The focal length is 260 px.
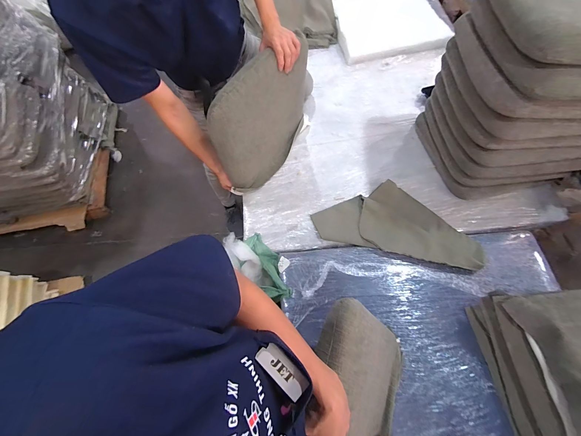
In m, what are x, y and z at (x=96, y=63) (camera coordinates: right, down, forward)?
(-0.421, -0.336, 0.567)

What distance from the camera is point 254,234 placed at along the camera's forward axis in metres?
0.963

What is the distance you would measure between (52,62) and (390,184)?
6.206ft

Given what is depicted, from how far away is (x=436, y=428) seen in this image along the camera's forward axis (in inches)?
28.20

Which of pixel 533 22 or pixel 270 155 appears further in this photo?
pixel 270 155

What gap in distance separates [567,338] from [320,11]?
1.639 m

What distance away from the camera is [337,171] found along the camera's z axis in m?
1.058

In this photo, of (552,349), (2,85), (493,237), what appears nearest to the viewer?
(552,349)

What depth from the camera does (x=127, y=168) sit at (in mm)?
1807

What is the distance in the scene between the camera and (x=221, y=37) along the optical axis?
0.737 m

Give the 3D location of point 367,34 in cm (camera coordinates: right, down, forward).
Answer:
(40.7, -97.3, 138.3)

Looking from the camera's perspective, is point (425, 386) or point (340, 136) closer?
point (425, 386)

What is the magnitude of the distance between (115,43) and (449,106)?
998 mm

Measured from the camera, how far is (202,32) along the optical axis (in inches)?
26.88

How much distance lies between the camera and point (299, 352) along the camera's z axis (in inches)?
15.87

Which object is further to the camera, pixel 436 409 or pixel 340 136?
pixel 340 136

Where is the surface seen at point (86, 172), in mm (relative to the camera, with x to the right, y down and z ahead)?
(-1227, -273, 1573)

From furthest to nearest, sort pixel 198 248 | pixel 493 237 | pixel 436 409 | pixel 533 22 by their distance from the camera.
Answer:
pixel 493 237 → pixel 436 409 → pixel 533 22 → pixel 198 248

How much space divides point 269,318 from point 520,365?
0.734m

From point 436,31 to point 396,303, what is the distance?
4.520 ft

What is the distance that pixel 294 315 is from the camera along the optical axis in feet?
2.714

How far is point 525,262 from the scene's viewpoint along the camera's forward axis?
86.3 cm

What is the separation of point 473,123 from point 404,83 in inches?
22.04
